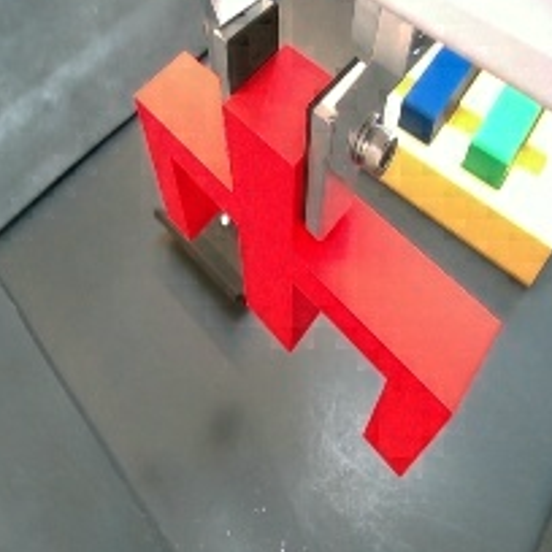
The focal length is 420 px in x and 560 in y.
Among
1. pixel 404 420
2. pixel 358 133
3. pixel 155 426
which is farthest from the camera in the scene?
pixel 155 426

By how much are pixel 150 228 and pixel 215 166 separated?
325mm

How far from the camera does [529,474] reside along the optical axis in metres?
0.349

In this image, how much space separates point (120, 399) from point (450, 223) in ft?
1.158

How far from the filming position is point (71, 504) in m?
0.314

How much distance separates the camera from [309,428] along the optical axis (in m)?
0.372

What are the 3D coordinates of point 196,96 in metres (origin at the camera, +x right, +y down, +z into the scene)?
(-0.035, -0.059, 0.182)

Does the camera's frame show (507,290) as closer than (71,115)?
Yes

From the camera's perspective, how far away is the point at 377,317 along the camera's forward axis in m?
0.140

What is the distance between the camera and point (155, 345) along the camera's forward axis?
0.411 meters

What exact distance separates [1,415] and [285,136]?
0.323 metres

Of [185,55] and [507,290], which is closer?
[185,55]

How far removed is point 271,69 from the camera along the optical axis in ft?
0.461

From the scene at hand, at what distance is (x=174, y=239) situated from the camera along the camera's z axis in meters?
0.462

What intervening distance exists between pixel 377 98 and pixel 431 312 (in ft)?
0.191

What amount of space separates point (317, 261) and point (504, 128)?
33.3cm

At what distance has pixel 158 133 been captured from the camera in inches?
7.30

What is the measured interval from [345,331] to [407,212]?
1.115 ft

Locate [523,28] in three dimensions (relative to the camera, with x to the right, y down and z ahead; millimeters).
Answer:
(34, -26, 58)

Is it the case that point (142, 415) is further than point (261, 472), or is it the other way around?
point (142, 415)

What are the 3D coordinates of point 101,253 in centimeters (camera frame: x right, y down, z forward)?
(-19.3, -1.9, 45.9)

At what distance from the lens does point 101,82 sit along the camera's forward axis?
522 mm

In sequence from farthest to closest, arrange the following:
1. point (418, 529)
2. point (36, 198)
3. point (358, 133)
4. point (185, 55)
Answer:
point (36, 198) > point (418, 529) > point (185, 55) > point (358, 133)
